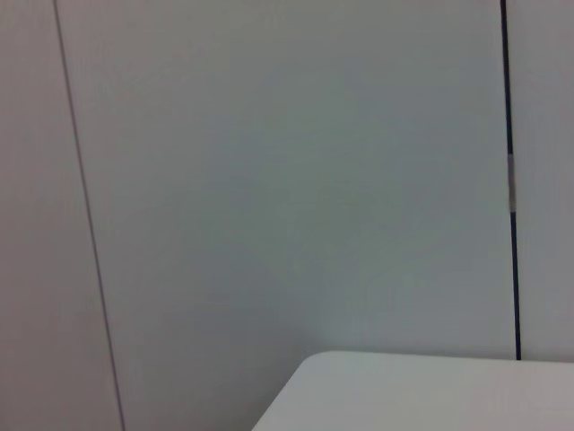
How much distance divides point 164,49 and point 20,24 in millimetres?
160

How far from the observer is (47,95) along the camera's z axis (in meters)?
0.549

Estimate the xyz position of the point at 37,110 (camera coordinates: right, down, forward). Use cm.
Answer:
(-24.6, -10.8, 55.6)

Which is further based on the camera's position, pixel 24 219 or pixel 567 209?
pixel 24 219

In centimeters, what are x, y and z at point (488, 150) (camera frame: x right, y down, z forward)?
(16.3, -5.3, 43.3)

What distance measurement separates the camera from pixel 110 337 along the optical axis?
1.945ft

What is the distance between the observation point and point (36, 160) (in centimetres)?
56.9

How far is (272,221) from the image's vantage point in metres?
0.504

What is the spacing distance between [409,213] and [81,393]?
1.387ft

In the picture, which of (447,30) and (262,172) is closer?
(447,30)

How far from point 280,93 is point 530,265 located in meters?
0.250

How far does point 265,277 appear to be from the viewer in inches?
20.46

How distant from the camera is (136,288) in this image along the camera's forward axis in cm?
56.8

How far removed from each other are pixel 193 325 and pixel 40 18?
335 mm

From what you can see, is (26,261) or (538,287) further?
(26,261)

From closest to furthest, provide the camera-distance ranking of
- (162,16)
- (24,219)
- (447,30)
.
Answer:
1. (447,30)
2. (162,16)
3. (24,219)

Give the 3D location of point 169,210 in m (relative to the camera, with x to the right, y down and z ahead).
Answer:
(-0.110, -0.007, 0.536)

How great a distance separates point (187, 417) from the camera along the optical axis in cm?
58.6

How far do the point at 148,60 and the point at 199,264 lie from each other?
0.650 ft

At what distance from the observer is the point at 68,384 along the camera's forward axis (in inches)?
24.63

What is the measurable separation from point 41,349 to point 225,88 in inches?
14.62

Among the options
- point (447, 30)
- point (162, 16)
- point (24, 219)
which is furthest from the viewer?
point (24, 219)

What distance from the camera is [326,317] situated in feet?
1.672
